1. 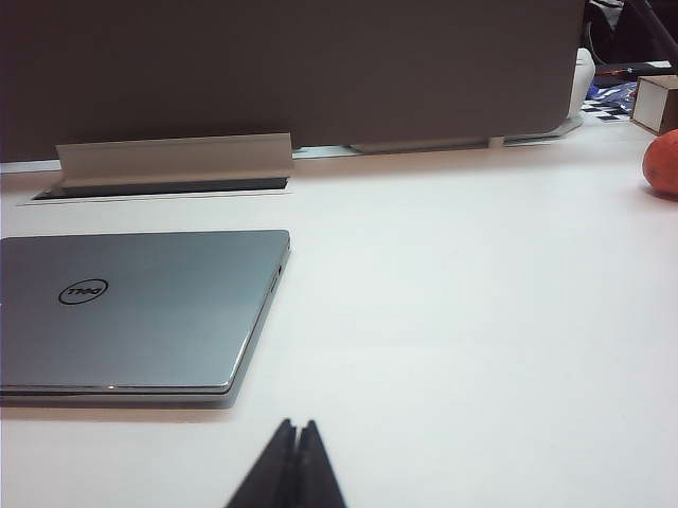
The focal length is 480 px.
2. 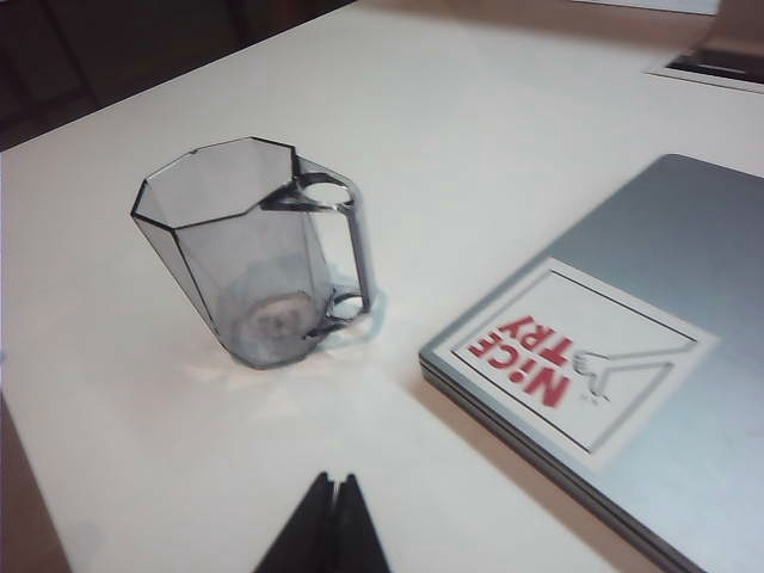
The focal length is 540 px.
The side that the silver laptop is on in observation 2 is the right.
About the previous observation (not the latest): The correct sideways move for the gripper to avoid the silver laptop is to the right.
